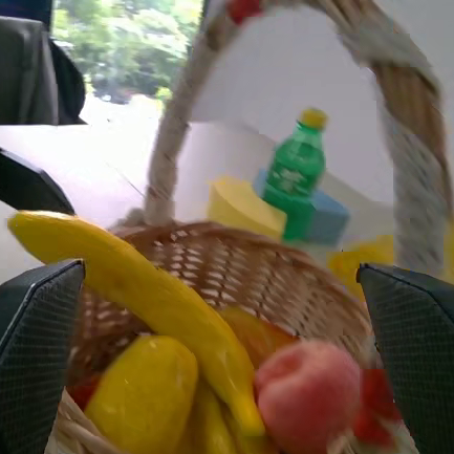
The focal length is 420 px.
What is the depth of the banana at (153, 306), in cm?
21.6
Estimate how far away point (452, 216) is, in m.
0.12
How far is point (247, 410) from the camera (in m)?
0.21
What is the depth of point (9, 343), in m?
0.06
